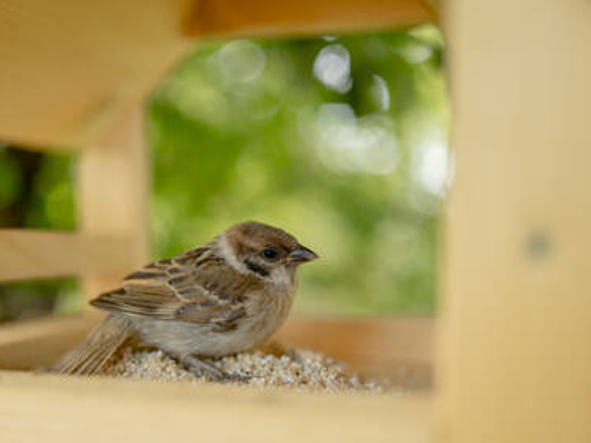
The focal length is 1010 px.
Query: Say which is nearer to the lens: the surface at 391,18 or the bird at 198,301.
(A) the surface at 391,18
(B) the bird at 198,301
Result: (B) the bird at 198,301
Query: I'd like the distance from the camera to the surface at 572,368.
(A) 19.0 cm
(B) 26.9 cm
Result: (B) 26.9 cm
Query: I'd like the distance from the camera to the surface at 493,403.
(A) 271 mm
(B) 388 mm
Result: (A) 271 mm
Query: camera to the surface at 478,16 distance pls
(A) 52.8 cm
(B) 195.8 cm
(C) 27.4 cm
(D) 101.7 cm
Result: (C) 27.4 cm
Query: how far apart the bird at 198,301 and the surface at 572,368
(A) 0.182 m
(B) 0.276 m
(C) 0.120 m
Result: (A) 0.182 m
